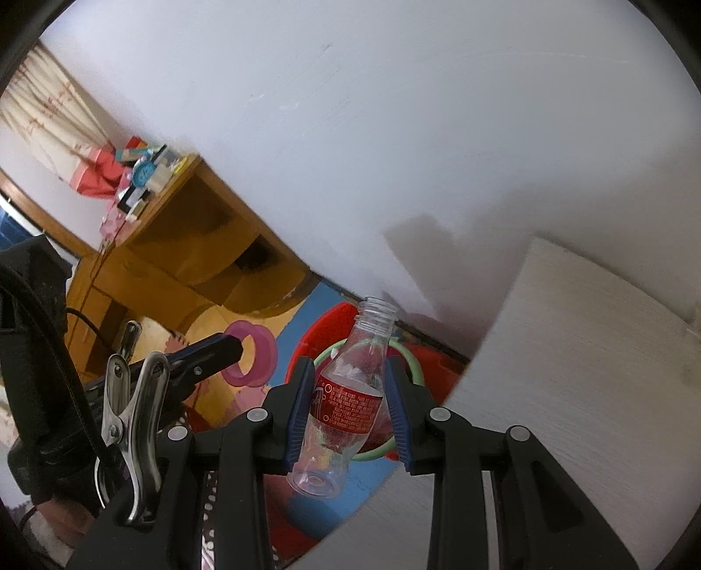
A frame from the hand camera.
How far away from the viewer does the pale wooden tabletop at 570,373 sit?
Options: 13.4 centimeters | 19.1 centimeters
13.4 centimeters
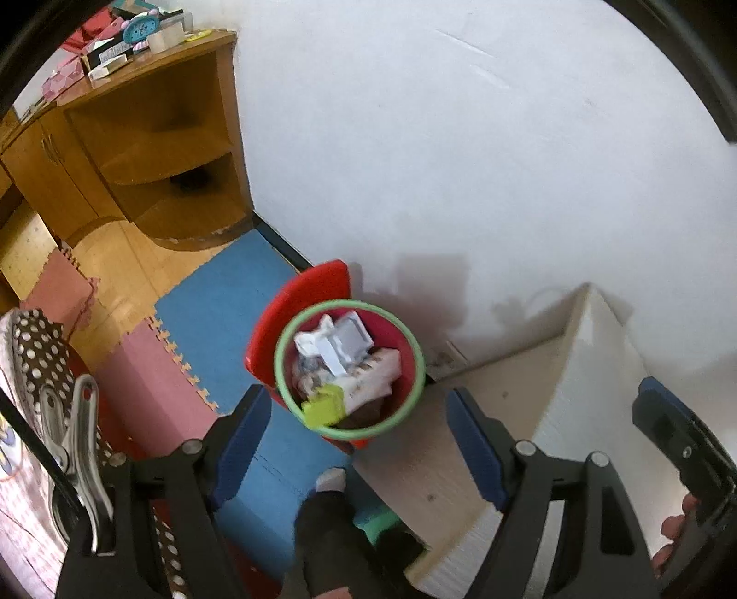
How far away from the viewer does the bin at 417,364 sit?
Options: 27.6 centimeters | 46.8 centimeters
46.8 centimeters
